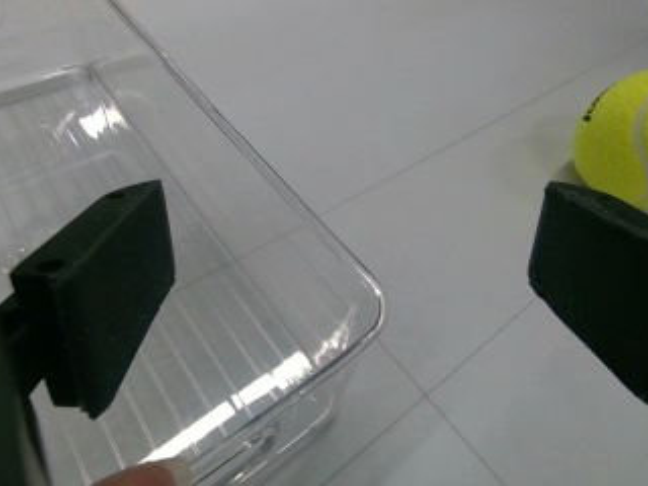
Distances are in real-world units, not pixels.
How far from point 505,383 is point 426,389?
0.106 ft

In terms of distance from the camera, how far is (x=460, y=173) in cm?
23.9

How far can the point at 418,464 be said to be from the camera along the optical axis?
0.489 feet

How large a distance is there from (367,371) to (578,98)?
0.820 feet

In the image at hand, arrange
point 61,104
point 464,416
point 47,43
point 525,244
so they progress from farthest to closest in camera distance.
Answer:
point 47,43 → point 61,104 → point 525,244 → point 464,416

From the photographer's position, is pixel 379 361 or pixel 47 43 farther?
pixel 47 43

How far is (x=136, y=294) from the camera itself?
0.273 ft

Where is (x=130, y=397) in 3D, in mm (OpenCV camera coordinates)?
(-67, 54, 152)

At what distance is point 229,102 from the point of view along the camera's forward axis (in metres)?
0.255

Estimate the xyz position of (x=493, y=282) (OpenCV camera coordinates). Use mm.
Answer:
(76, 18, 198)

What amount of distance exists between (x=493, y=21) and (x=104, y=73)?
0.292 m

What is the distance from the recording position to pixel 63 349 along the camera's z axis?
0.067 metres

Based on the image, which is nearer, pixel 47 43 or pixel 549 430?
pixel 549 430

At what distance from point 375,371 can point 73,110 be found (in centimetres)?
21.0

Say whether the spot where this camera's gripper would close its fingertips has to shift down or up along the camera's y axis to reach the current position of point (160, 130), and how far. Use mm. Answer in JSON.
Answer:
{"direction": "up", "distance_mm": 56}

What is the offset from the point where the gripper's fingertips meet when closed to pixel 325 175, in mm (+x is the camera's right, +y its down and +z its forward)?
(-4, -30, 119)

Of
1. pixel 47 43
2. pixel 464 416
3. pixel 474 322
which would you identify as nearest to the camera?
pixel 464 416

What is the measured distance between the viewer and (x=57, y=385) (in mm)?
70

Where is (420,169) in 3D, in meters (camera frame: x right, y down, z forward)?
(0.052, -0.040, 0.238)

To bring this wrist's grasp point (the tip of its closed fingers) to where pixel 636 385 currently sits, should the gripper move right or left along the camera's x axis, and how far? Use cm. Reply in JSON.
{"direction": "right", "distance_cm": 4.7}

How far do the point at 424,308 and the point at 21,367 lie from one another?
0.150 m

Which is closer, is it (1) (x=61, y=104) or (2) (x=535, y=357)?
(2) (x=535, y=357)

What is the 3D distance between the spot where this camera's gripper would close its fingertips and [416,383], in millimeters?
87

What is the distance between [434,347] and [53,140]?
21.1 cm

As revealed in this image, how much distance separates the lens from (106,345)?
7.3 centimetres

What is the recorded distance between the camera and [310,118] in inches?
10.00

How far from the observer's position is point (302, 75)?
0.913ft
